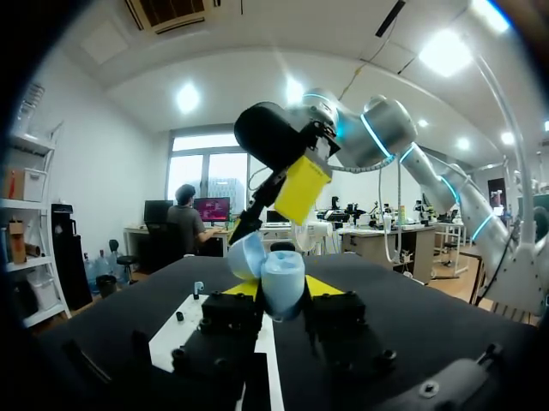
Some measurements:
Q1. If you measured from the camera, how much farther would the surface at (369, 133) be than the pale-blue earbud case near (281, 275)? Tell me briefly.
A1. Close to 17.2cm.

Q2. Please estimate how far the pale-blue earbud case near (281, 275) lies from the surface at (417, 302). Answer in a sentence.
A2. My estimate is 29.8cm.

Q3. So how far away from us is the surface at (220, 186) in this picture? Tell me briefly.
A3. Roughly 286.8cm from the viewpoint.

